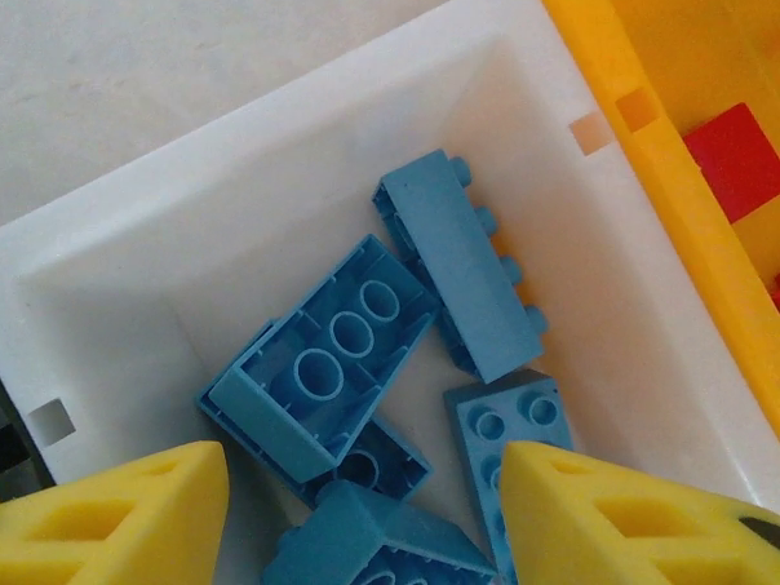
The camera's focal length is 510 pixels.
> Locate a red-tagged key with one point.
I can't tell, because I don't see any red-tagged key.
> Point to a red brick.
(735, 159)
